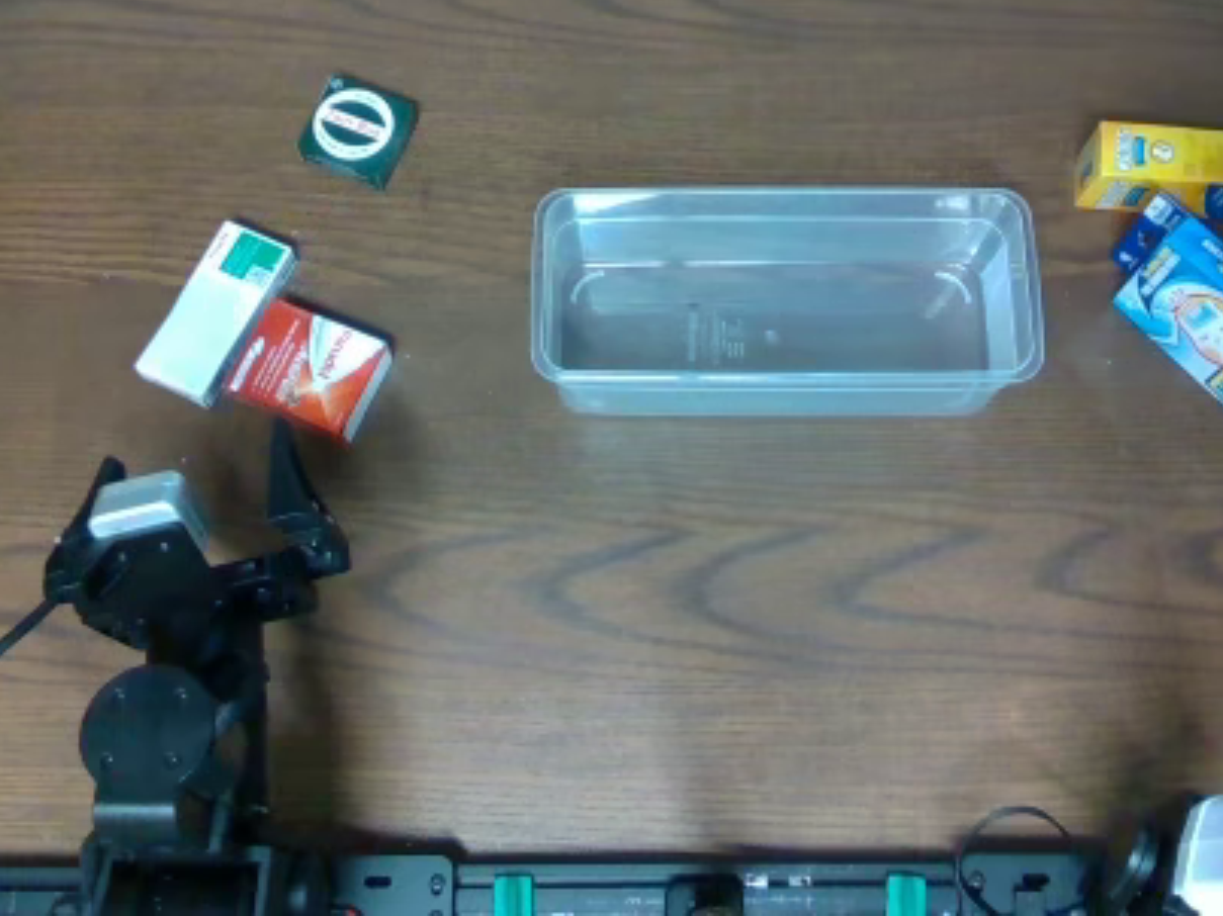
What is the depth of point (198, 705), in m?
0.59
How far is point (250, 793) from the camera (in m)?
0.66
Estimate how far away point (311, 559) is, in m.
0.73
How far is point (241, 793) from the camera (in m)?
0.65
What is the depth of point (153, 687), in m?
0.60
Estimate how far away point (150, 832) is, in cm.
57.8
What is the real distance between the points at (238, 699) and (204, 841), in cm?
7.6
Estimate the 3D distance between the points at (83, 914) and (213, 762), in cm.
11.0
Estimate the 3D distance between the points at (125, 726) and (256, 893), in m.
0.11
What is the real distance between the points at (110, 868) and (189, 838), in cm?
7.6
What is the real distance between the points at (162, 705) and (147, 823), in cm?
4.9
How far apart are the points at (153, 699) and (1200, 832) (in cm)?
49.5
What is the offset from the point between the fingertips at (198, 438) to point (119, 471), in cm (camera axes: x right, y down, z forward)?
-4.4, 1.8, 0.2
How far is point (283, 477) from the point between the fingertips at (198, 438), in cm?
7.3
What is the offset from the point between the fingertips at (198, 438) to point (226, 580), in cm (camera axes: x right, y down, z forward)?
3.6, 6.7, -7.2
